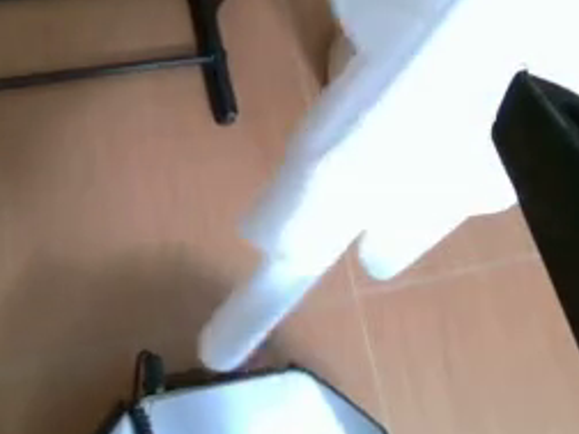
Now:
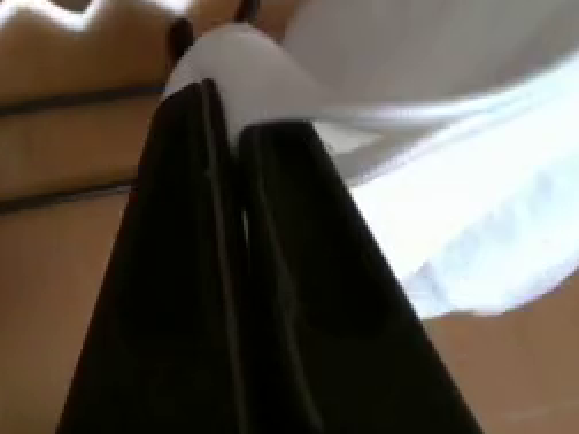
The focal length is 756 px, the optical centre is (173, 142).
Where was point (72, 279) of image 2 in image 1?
[87, 149]
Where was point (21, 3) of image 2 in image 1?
out of view
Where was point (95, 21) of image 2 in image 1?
out of view
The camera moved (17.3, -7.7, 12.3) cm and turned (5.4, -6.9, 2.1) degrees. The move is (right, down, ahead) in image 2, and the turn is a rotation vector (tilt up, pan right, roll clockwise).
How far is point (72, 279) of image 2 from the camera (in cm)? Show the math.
In image 1: (87, 149)
Lens distortion: small
Corrected for the turn = (87, 149) rotated by (-5.4, 6.9, -2.1) degrees = (180, 222)
Shift in x = 180 − 72 = 108 px
Pixels from centre = 180 − 173 = 7 px
Depth = (focal length × move right − pixels from centre × move ahead) / shift = (756 × 17.3 − 7 × 12.3) / 108 = (13078.8 − 86.1) / 108 = 12992.7 / 108 = 120.3 cm
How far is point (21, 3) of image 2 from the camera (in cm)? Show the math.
In image 1: out of view, so can't triangulate
Depth by eye ≈ 134.0 cm
